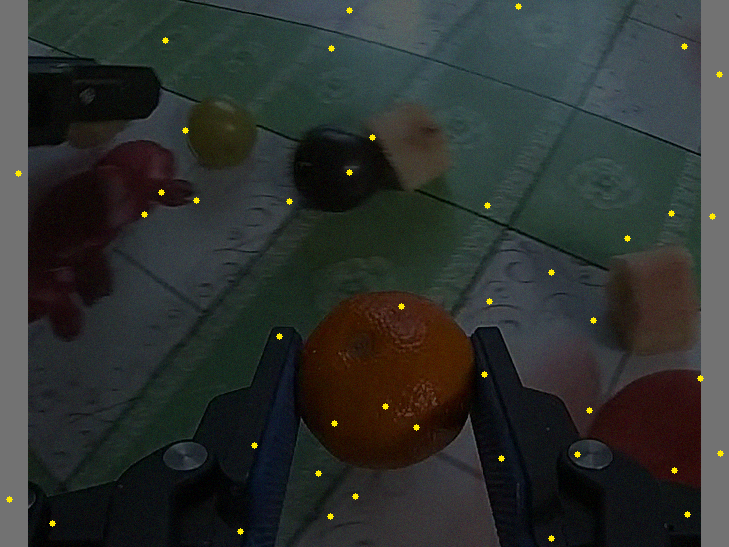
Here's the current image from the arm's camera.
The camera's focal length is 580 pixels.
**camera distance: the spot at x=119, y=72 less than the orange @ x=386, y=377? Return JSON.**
{"value": false}

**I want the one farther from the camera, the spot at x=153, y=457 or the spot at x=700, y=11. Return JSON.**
{"value": "spot at x=700, y=11"}

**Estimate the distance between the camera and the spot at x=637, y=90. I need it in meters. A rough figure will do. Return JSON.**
{"value_m": 0.19}

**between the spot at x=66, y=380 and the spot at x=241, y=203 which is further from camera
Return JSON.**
{"value": "spot at x=241, y=203"}

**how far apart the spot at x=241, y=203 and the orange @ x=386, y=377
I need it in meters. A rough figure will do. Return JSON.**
{"value_m": 0.11}

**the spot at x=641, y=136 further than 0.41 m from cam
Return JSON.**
{"value": false}

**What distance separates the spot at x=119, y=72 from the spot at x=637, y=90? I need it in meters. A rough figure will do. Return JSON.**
{"value_m": 0.19}

